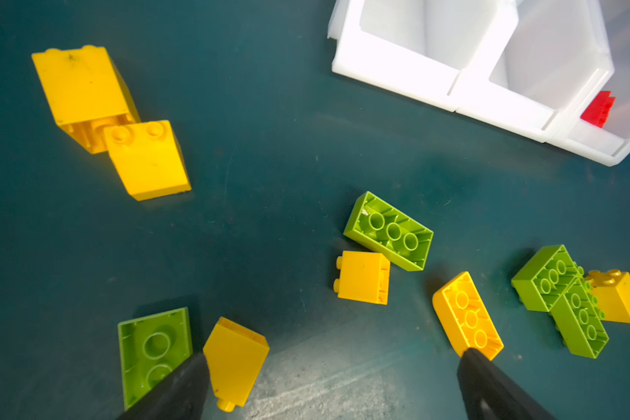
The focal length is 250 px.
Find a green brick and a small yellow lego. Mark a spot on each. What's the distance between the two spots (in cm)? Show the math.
Green brick: pixel (380, 228), depth ≈ 19.0 cm
Small yellow lego: pixel (363, 282), depth ≈ 16.9 cm
Offset in the image plane ≈ 3.7 cm
Depth offset = 19.0 − 16.9 = 2.1 cm
Total distance = √(offset in the image plane² + depth offset²) = √(3.7² + 2.1²) = 4.3 cm
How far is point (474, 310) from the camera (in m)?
0.203
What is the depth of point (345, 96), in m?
0.222
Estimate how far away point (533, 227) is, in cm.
27.1
